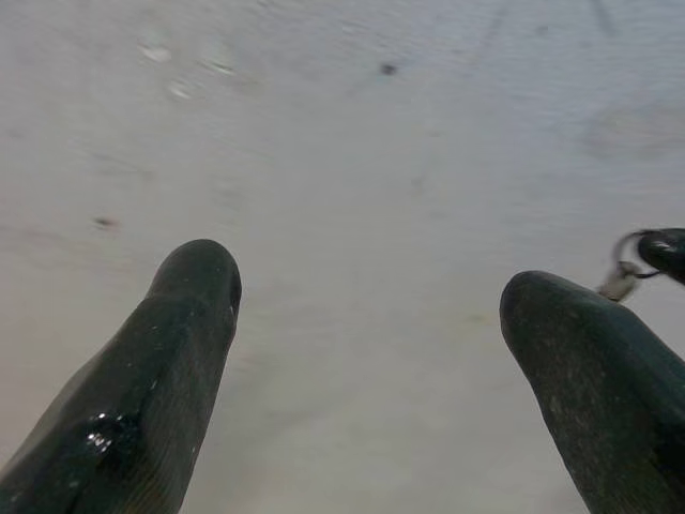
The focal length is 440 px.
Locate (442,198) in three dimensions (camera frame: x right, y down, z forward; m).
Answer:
(0.074, -0.044, 0.337)

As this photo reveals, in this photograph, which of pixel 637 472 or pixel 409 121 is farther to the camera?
pixel 409 121

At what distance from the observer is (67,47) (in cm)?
27.1

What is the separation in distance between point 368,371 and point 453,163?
234 millimetres

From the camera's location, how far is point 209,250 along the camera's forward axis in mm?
94

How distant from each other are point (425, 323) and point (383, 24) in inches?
10.19

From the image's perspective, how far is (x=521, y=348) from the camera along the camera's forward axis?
0.10 metres

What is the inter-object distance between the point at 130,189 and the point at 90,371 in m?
0.30

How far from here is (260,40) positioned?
0.27 m

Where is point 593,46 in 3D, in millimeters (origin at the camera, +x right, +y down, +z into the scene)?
(157, -134, 276)

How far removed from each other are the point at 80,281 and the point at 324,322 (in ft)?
0.72

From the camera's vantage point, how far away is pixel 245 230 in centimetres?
35.1

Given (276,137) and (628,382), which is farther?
(276,137)

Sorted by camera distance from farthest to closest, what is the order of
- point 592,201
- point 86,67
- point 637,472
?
point 592,201
point 86,67
point 637,472

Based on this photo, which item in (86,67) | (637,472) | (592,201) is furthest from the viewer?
(592,201)

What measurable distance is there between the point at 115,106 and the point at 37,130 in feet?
0.20

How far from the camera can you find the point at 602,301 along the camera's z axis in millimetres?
79

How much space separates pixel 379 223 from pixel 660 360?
0.29 metres

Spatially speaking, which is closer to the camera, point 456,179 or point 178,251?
point 178,251

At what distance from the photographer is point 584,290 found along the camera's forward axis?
85 mm

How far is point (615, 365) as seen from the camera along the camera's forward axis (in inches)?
2.63

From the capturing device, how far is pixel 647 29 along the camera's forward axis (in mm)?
271

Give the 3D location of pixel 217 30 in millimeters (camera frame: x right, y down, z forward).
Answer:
(-80, -140, 268)
